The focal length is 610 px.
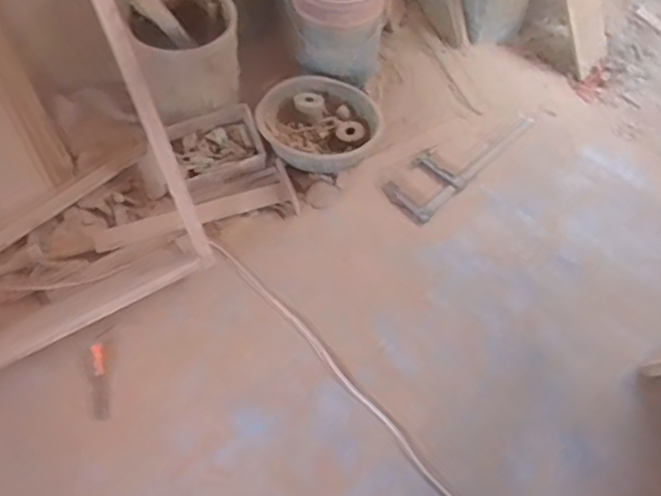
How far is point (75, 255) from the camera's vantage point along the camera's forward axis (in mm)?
1654

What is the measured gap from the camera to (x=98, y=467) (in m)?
1.326

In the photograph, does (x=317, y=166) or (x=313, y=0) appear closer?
(x=313, y=0)

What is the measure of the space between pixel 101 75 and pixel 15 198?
39.5cm

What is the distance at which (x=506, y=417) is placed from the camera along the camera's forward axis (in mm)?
1481

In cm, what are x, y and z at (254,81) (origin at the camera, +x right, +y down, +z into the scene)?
(-23.3, -50.7, 185.6)

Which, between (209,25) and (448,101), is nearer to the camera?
(209,25)

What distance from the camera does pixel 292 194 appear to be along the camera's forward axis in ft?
5.803

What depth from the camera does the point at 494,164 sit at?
5.920ft

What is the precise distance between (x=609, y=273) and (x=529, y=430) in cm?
49.5

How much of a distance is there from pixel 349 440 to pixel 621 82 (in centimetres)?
143.4

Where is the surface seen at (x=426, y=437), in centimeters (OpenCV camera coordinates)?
(22.8, 45.3, 145.6)

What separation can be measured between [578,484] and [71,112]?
65.69 inches

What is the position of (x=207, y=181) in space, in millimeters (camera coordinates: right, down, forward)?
(-361, -194, 1788)

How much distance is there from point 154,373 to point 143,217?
0.473 m

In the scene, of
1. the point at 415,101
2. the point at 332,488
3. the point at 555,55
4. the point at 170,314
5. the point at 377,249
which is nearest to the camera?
the point at 332,488

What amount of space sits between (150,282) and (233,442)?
0.502 meters

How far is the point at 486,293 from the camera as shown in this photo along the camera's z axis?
5.302 ft

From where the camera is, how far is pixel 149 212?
1715 millimetres

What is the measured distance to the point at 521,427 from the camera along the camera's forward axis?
146.9 cm

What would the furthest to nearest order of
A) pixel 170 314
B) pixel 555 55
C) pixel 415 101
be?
pixel 555 55, pixel 415 101, pixel 170 314

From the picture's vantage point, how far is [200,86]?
173.3 cm
